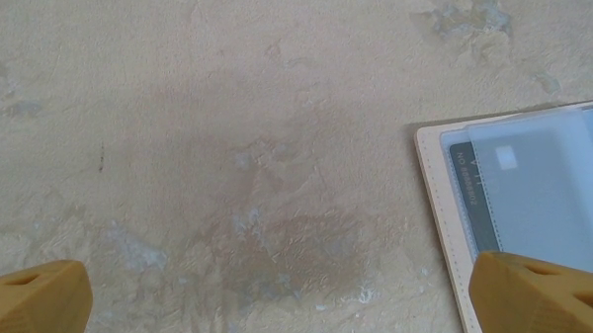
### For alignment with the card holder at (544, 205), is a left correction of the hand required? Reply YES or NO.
NO

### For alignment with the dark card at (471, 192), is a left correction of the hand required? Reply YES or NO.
NO

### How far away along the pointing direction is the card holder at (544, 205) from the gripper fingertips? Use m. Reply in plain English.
The card holder at (544, 205): 0.081m.

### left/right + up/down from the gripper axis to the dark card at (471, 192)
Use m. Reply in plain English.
Shift 0.095m right and 0.036m down.

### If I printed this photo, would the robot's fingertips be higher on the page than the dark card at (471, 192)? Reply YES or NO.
NO.

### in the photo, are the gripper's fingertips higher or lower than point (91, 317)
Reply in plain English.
The gripper's fingertips are higher in the photo.

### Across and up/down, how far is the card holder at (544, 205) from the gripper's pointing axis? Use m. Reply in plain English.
Move the gripper 0.129m right and 0.040m down.

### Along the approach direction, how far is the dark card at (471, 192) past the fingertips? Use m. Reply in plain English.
0.086m ahead.

